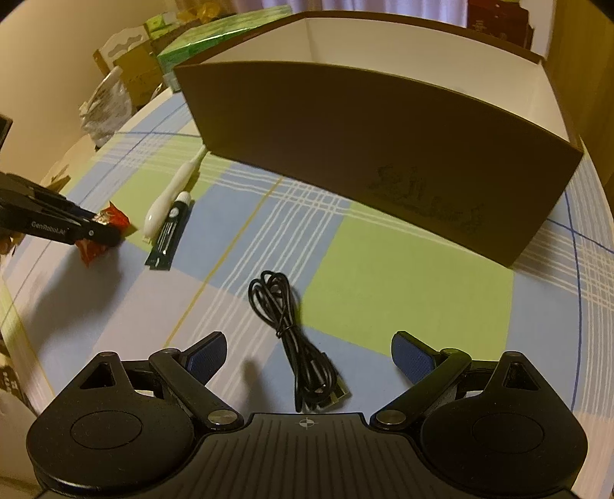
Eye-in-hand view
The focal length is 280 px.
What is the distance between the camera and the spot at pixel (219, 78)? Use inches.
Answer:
7.7
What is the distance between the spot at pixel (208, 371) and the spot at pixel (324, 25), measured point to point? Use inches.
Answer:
17.5
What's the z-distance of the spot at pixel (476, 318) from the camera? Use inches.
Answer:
6.6
